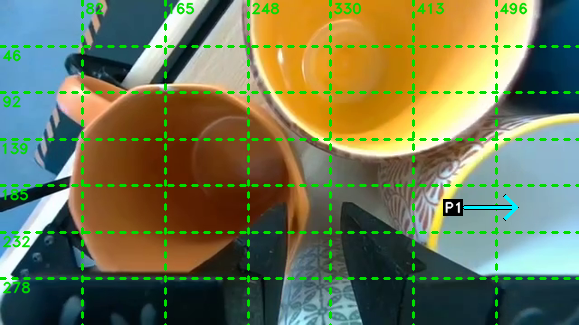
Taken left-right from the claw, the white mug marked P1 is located 10.8 cm to the right.
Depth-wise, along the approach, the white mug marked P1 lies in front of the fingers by 3.9 cm.
